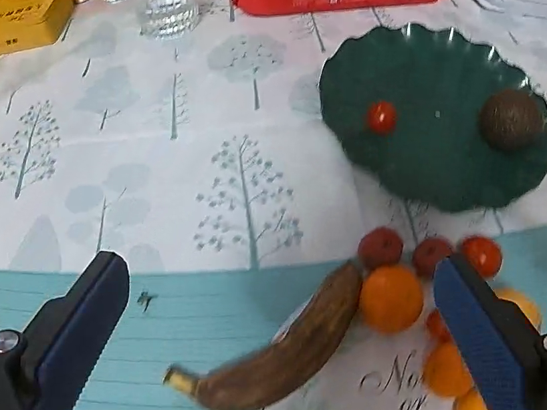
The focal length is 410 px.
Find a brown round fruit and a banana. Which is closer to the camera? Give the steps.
Brown round fruit: at (380, 249), depth ≈ 27.6 cm
Banana: at (254, 382), depth ≈ 21.8 cm
Comparison: 21.8 < 27.6
Closer: banana
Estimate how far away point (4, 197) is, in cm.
33.4
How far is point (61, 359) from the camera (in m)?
0.07
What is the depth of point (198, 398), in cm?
22.1
